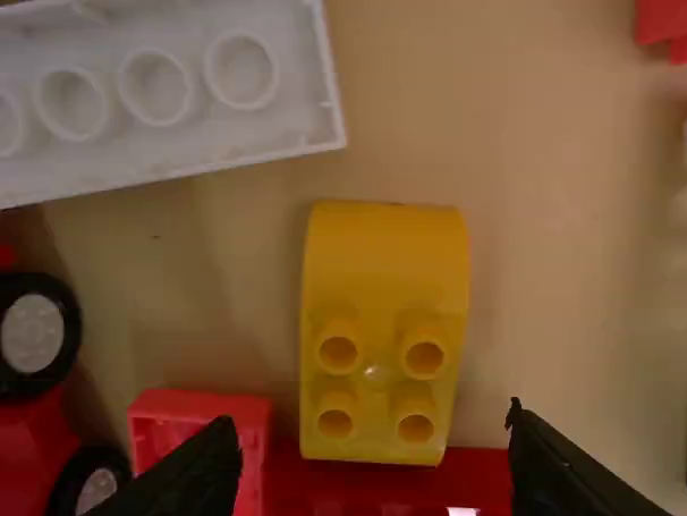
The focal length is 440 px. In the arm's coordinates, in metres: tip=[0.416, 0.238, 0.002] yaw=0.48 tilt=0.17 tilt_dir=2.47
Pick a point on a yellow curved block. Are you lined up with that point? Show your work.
Yellow curved block: at (386, 267)
Going straight down, the gripper lands at: (375, 432)
Offset right in the picture ≈ 0.002 m
Offset up in the picture ≈ 0.037 m
Picture right, in the arm's axes = (cos(yaw), sin(yaw)) = (cos(0.48), sin(0.48)) = (0.887, 0.462)
Picture up, in the arm's axes = (-sin(yaw), cos(yaw)) = (-0.462, 0.887)
Move = offset right × picture right + offset up × picture up = 0.002 × (0.887, 0.462) + 0.037 × (-0.462, 0.887) = (-0.015, 0.034) m
New position = tip + move = (0.416, 0.238) + (-0.015, 0.034) = (0.401, 0.272) m
Length of the move = √((-0.015)² + 0.034²) = 0.037 m
Lined up (within 0.02 m)? 0.037 ≥ 0.02, so no
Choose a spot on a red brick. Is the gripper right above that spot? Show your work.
Red brick: at (353, 489)
Going straight down, the gripper lands at: (375, 432)
Offset right in the picture ≈ -0.006 m
Offset up in the picture ≈ -0.020 m
Picture right, in the arm's axes = (cos(yaw), sin(yaw)) = (cos(0.48), sin(0.48)) = (0.887, 0.462)
Picture up, in the arm's axes = (-sin(yaw), cos(yaw)) = (-0.462, 0.887)
Move = offset right × picture right + offset up × picture up = -0.006 × (0.887, 0.462) + (-0.020) × (-0.462, 0.887) = (0.004, -0.021) m
New position = tip + move = (0.416, 0.238) + (0.004, -0.021) = (0.420, 0.217) m
Length of the move = √(0.004² + (-0.021)²) = 0.021 m
Lined up (within 0.02 m)? 0.021 ≥ 0.02, so no
